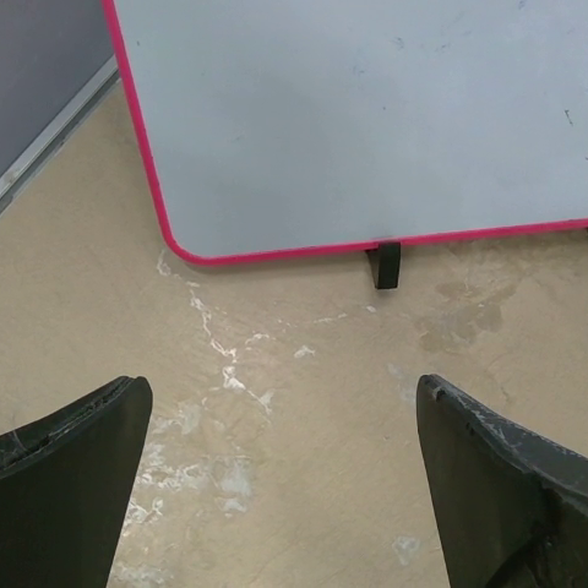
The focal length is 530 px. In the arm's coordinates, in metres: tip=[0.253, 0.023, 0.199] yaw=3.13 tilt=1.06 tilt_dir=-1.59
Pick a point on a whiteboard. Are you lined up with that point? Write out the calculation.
Whiteboard: at (352, 123)
Where the gripper would land if it went straight down: (286, 406)
Offset right in the picture ~ 0.033 m
Offset up in the picture ~ 0.147 m
Picture right, in the arm's axes = (cos(yaw), sin(yaw)) = (cos(3.13), sin(3.13)) = (-1.000, 0.012)
Picture up, in the arm's axes = (-sin(yaw), cos(yaw)) = (-0.012, -1.000)
Move = offset right * picture right + offset up * picture up = 0.033 * (-1.000, 0.012) + 0.147 * (-0.012, -1.000) = (-0.035, -0.147) m
Target = tip + move = (0.253, 0.023) + (-0.035, -0.147) = (0.218, -0.124) m
Length of the move = sqrt((-0.035)**2 + (-0.147)**2) = 0.151 m
Lined up (within 0.02 m)? 0.151 >= 0.02, so no
